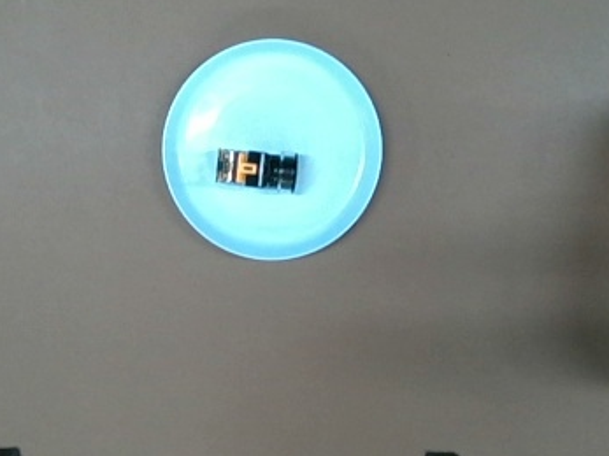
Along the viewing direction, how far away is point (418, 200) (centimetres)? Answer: 60.4 centimetres
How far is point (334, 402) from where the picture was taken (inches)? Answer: 24.3 inches
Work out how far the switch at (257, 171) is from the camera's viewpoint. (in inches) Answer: 22.0 inches
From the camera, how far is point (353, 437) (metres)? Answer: 0.622 metres
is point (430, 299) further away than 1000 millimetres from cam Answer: No
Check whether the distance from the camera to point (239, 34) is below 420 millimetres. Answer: No
